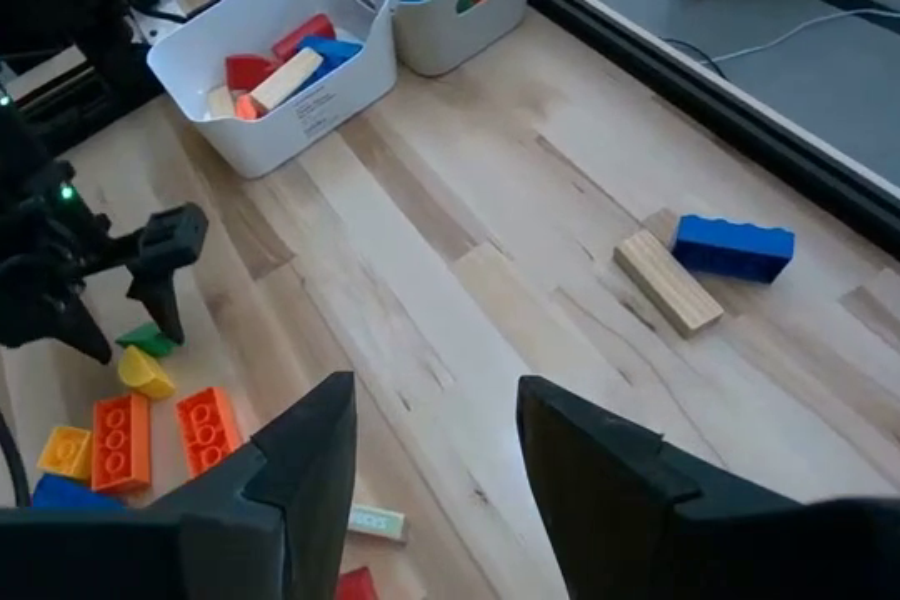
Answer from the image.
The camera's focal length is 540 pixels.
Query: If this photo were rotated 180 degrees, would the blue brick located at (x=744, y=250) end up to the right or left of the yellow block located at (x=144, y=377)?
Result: Left.
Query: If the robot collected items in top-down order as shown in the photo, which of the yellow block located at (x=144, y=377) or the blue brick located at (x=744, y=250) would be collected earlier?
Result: The blue brick.
